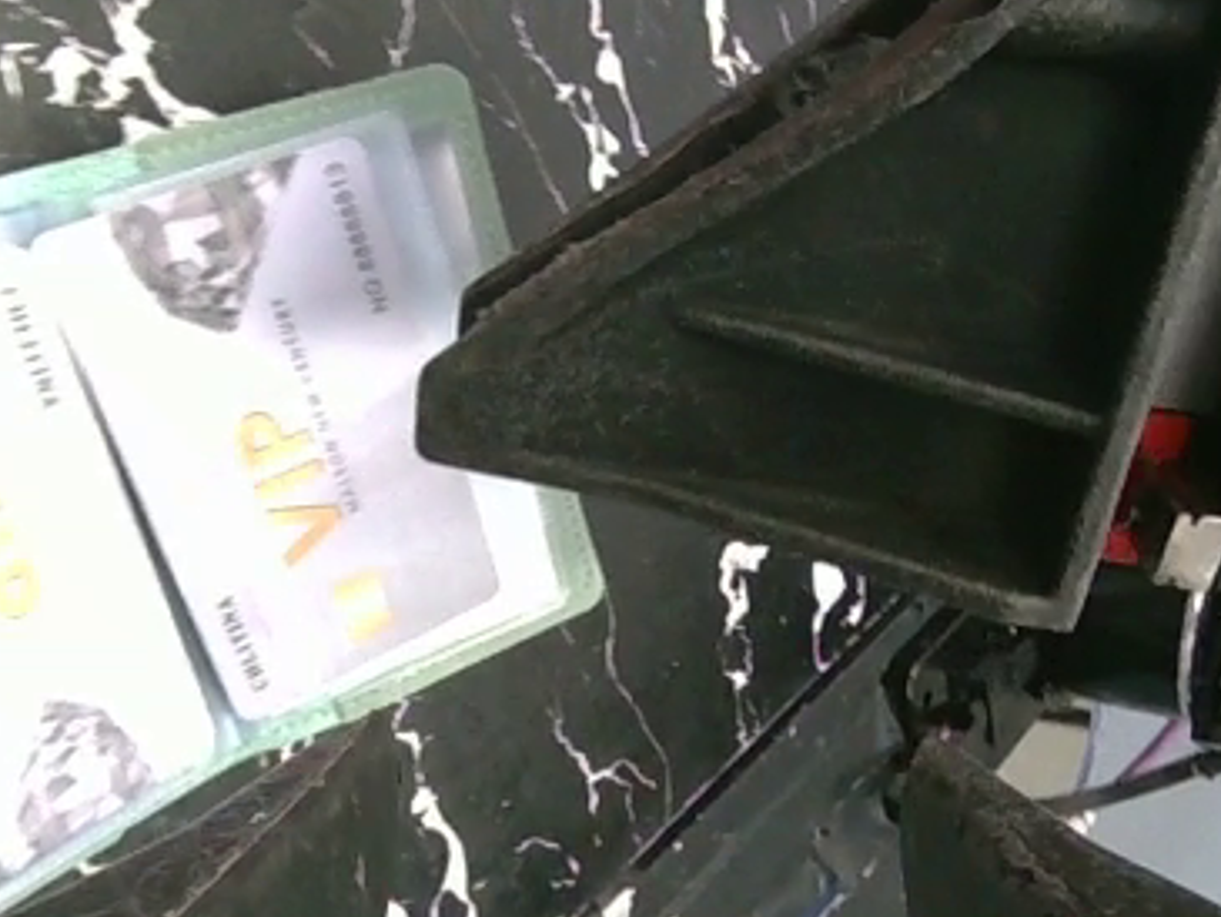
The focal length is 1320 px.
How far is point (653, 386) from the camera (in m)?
0.154
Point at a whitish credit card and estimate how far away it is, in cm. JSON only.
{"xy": [255, 316], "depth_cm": 21.6}
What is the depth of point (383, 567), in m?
0.243
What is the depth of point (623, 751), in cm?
32.0
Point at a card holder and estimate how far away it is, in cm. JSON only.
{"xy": [209, 266], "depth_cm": 21.0}
